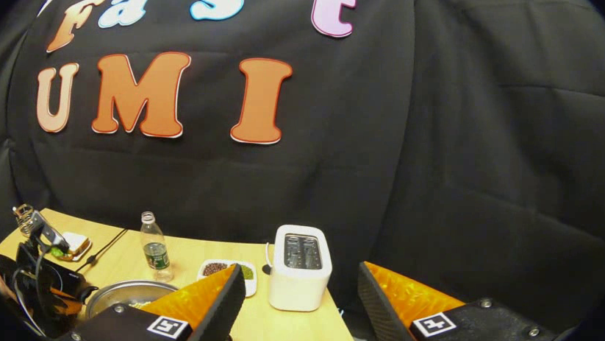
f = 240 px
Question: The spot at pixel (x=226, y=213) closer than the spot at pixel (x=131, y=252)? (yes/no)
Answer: no

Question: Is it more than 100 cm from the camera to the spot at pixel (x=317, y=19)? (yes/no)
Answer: no

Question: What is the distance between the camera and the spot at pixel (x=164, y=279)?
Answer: Roughly 47.8 cm from the viewpoint.

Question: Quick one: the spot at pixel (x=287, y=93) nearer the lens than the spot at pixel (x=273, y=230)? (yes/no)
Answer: yes

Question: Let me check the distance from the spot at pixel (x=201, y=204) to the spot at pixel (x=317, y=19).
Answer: 85.0 cm or so.

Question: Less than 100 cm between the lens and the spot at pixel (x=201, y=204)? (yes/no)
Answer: yes

